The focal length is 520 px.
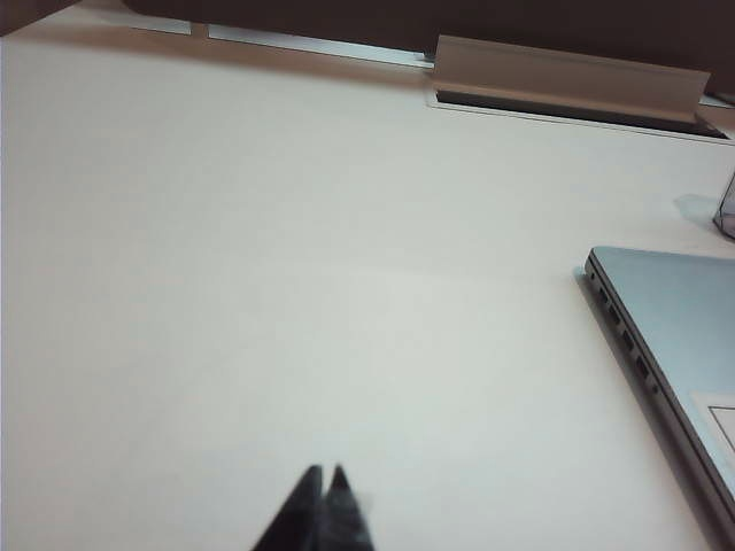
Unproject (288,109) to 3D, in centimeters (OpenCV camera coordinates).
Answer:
(-9.4, -17.8, 55.4)

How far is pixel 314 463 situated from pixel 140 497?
2.75 inches

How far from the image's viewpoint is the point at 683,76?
2.282 feet

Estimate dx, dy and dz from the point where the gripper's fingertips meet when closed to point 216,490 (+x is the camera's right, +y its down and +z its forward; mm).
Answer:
(-57, 50, 120)

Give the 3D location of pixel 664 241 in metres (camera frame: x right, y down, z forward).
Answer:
(0.234, -0.029, 0.428)

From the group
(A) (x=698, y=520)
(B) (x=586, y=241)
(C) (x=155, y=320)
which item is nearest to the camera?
(A) (x=698, y=520)

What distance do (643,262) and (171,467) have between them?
12.33 inches

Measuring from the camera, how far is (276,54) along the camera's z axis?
70.4 centimetres

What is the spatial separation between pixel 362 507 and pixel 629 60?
72.2 cm

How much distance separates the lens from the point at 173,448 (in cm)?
22.7

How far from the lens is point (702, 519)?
0.231m

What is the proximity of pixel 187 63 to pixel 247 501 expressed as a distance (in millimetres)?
570

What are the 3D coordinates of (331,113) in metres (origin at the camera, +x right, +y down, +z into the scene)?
(-0.050, -0.177, 0.563)

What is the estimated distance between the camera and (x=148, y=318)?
0.287 meters

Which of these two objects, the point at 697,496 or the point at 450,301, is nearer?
the point at 697,496

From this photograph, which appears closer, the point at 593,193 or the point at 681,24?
the point at 593,193

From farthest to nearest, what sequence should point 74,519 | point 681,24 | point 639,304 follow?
point 681,24, point 639,304, point 74,519

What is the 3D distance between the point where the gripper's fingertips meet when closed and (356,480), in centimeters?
14.0

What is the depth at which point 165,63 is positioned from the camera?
62.0 cm

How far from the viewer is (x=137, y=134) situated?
46.2cm

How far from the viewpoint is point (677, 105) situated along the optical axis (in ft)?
2.355

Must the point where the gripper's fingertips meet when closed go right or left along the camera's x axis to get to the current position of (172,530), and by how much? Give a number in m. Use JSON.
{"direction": "left", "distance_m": 0.069}

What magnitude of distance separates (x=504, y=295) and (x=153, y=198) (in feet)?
0.856

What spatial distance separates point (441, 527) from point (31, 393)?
0.193 m

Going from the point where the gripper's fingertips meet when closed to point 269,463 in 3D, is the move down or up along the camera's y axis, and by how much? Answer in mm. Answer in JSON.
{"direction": "down", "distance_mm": 43}

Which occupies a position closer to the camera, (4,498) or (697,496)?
(4,498)

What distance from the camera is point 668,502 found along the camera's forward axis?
0.236 metres
